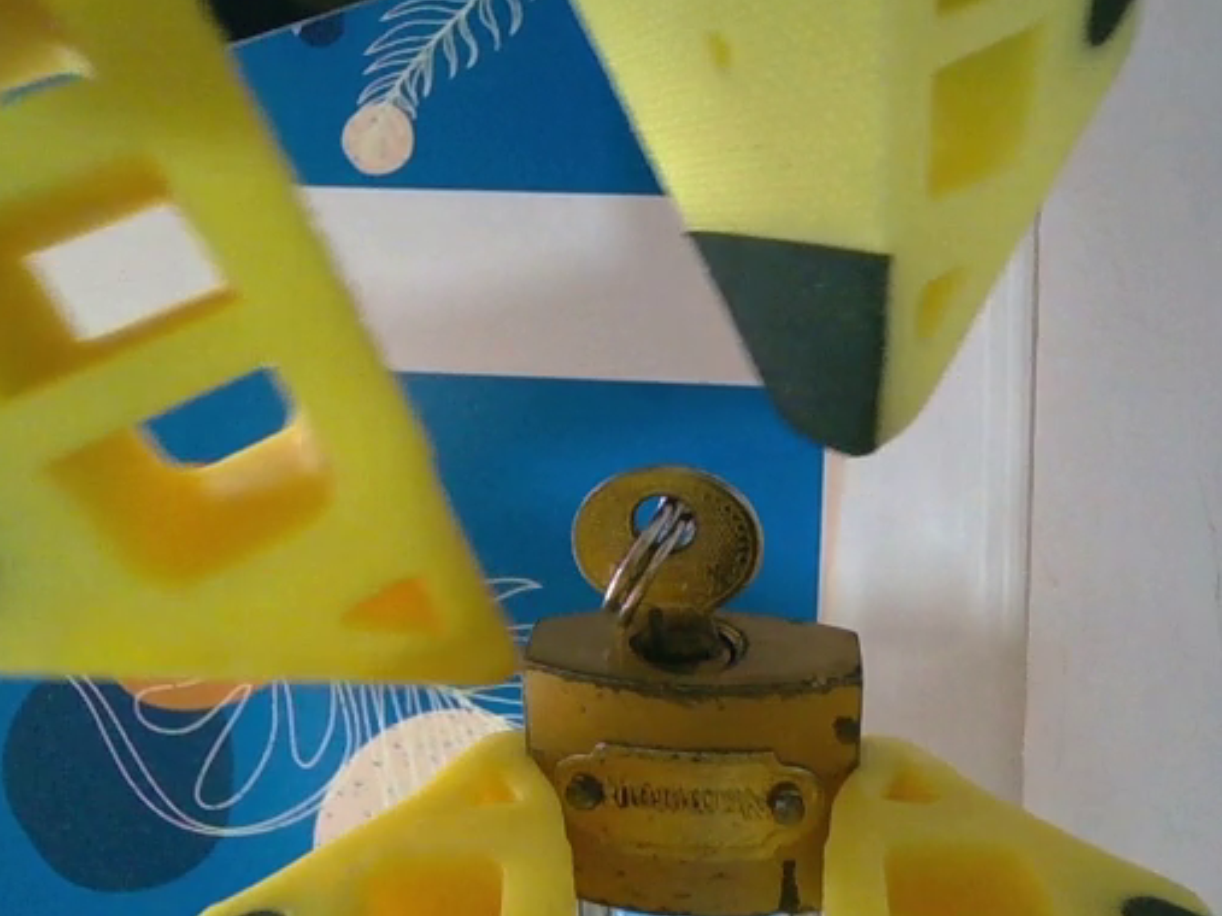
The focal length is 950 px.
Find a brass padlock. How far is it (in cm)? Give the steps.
Position in the image: (690, 729)
Edges: (692, 471), (692, 914)
Size in the image = 914 − 471 = 443 px
True size ≈ 3.7 cm
Distance from the camera = focal length × true size / size in the image = 950 × 3.7 / 443 = 7.9 cm
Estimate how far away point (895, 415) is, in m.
0.08
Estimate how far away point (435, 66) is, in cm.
64.5
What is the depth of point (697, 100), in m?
0.08
